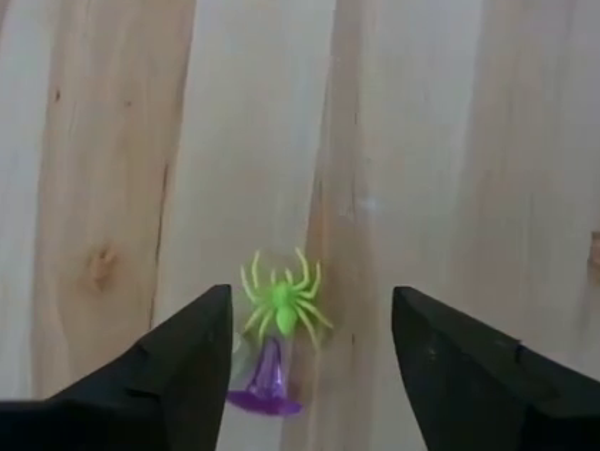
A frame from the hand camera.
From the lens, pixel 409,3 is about 14.3cm away.
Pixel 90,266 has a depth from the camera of 14.2cm.
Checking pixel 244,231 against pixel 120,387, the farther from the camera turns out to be pixel 244,231.
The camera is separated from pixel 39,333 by 14.2cm.
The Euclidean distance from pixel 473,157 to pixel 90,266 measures 12.5cm.
